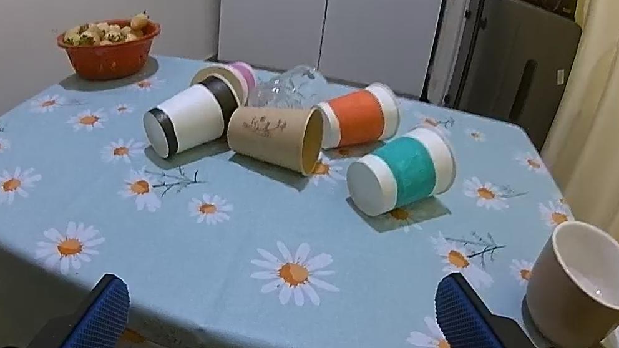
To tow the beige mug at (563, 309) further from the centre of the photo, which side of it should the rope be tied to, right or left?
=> Right.
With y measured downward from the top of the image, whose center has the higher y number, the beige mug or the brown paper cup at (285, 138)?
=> The beige mug.
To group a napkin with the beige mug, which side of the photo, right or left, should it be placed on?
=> Right.
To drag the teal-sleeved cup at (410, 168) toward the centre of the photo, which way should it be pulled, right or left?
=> Left.
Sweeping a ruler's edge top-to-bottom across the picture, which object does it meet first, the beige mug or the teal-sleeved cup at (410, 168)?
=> The teal-sleeved cup.
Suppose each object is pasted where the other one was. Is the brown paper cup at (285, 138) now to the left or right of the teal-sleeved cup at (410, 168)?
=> Right.
